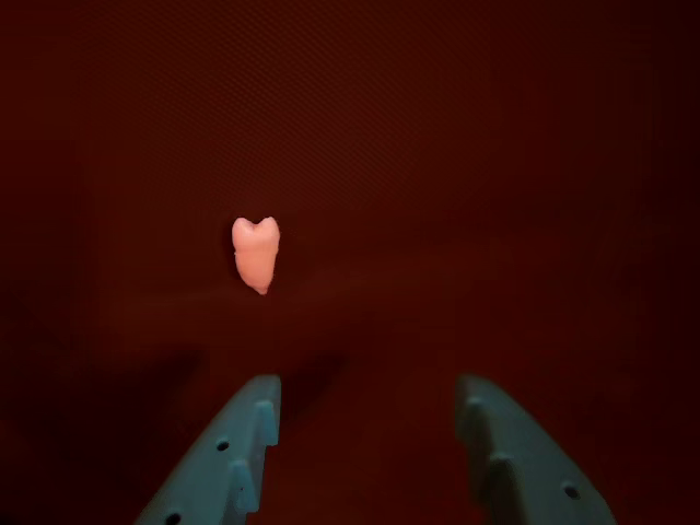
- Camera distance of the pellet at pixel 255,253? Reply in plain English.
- Around 17 centimetres.
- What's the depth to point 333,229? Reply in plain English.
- It's roughly 18 centimetres from the lens.
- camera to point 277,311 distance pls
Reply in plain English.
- 19 centimetres from the camera.
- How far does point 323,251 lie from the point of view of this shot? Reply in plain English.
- It's roughly 18 centimetres from the lens.
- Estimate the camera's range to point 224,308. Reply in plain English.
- That's 18 centimetres.
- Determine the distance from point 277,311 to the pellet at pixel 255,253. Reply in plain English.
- Estimated: 3 centimetres.
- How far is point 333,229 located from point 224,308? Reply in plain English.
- Estimated: 4 centimetres.
